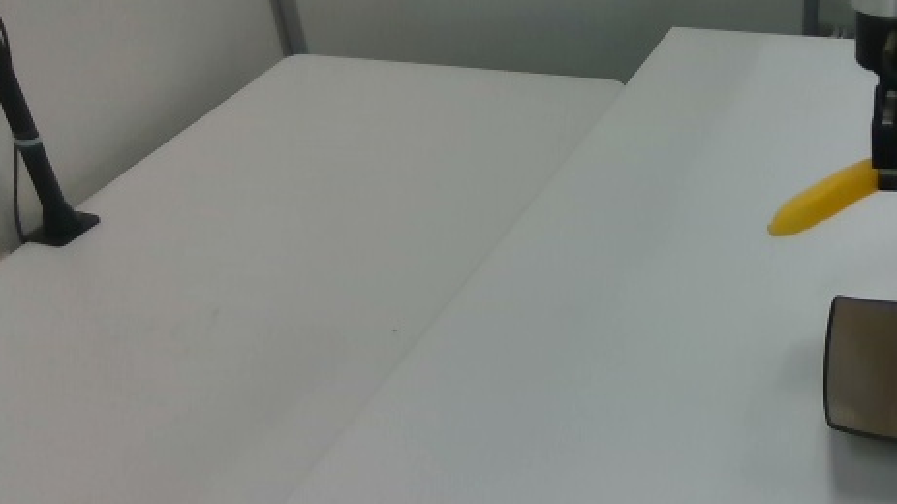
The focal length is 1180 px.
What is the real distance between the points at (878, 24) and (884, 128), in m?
0.089
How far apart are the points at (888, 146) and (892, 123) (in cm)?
3.0
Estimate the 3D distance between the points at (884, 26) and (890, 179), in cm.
15.4
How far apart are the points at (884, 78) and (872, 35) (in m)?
0.040
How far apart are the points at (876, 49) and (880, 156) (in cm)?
10.0
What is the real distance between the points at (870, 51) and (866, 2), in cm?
4.6
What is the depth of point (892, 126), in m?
1.037
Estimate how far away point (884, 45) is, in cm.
102.2
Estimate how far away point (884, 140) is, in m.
1.056
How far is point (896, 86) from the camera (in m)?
1.041
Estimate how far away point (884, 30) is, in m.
1.014
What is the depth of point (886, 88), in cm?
104.4
